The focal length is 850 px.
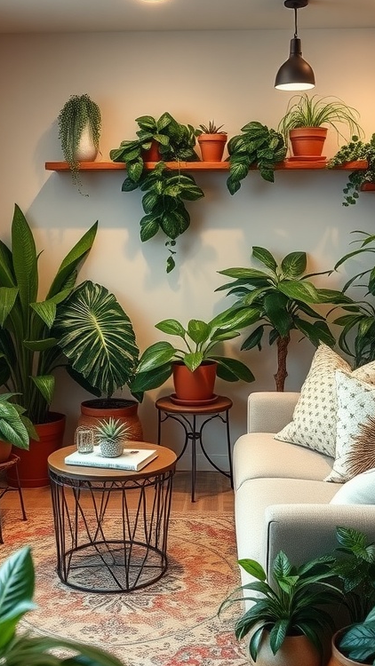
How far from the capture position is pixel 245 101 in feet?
15.6

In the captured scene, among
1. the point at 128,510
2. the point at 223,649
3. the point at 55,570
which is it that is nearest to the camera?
the point at 223,649

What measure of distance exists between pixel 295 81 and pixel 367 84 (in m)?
0.78

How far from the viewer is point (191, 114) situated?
479 centimetres

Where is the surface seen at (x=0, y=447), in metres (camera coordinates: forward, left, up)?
(3.85, 0.84, -0.51)

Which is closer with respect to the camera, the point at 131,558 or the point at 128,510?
the point at 131,558

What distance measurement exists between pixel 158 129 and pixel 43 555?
2.30 metres

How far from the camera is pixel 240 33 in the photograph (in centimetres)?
471

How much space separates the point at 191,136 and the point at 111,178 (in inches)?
21.4

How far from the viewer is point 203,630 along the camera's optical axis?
3.01 meters

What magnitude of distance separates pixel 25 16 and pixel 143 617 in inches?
121

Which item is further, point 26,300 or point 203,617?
point 26,300

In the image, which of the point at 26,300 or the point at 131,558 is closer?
the point at 131,558

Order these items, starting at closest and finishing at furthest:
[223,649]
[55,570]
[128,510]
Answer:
[223,649]
[55,570]
[128,510]

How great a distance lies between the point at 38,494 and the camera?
4.58 m

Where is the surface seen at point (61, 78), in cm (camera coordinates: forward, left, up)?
(482, 72, 146)

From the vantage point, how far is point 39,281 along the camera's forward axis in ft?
16.3

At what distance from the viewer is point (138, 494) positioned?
184 inches

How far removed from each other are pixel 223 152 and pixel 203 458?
5.82ft

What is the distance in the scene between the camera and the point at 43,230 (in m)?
4.94

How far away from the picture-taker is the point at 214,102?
15.6 ft

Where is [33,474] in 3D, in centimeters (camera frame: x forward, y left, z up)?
(468, 84, -77)

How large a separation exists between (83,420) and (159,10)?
7.12 feet
